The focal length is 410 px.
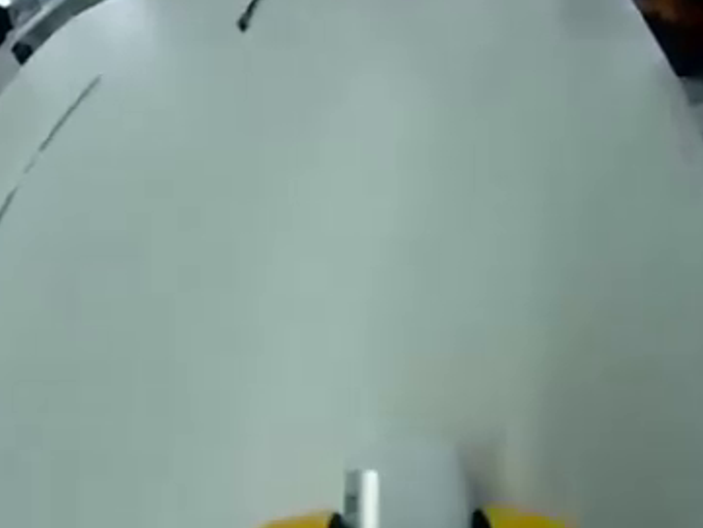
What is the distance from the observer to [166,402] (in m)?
0.163

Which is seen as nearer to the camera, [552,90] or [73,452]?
[73,452]

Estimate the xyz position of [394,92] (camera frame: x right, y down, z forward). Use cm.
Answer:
(2.4, -10.7, 23.8)

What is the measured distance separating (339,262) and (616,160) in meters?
0.157

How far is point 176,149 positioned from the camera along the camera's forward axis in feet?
0.835

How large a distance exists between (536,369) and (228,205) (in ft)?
0.558

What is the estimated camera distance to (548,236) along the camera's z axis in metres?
0.167

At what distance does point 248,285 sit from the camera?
0.184 meters

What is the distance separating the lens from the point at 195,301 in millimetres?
186

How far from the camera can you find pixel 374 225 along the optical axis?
18.7 cm

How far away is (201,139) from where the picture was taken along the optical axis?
0.252 m

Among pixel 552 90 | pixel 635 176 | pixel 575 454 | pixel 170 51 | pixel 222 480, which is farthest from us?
pixel 170 51

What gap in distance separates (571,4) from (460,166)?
267mm

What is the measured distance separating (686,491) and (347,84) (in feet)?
0.936

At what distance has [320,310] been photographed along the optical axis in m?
0.170

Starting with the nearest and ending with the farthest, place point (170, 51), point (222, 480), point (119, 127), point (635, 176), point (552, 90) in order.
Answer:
point (222, 480), point (635, 176), point (552, 90), point (119, 127), point (170, 51)

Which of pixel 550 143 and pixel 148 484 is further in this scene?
pixel 550 143

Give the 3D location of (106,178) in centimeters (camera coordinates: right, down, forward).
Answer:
(-18.3, -6.9, 26.2)

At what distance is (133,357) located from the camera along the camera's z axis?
0.585ft

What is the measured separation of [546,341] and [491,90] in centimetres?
16.1

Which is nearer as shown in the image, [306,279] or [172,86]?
[306,279]

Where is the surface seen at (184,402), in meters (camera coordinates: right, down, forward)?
(-0.075, 0.057, 0.161)

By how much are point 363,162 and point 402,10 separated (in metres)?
0.195
